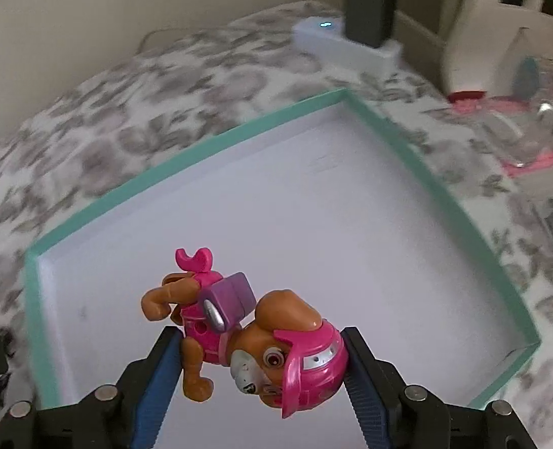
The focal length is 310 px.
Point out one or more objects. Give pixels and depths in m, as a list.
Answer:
- empty teal-rimmed tray [130,189]: 0.211 m

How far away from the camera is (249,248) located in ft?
0.668

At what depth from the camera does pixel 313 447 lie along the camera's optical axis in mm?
140

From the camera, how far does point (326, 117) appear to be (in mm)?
245

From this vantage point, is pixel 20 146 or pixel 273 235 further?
pixel 20 146

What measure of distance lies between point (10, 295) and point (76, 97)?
282mm

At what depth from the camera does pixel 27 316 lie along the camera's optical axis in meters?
0.164

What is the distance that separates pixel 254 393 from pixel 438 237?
0.162 m

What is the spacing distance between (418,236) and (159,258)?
0.585ft

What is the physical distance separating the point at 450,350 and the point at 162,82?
37.2cm

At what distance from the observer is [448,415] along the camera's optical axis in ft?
0.197

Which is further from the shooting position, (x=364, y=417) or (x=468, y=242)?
(x=468, y=242)

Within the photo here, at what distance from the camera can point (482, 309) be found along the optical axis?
0.166 metres

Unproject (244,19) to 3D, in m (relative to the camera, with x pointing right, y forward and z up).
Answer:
(-0.041, 0.378, 0.297)

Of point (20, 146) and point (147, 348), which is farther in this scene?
point (20, 146)

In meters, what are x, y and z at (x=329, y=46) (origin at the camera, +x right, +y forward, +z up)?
(0.058, 0.289, 0.189)

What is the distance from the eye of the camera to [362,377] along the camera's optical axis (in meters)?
0.084

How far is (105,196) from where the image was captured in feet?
0.669
